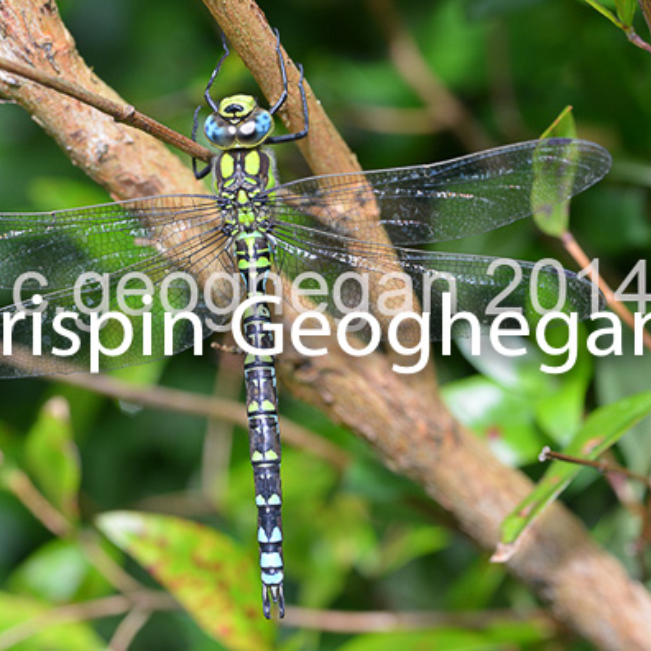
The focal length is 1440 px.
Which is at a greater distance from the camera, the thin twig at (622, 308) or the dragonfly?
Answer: the dragonfly
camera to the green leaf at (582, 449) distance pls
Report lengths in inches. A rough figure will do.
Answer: 7 inches
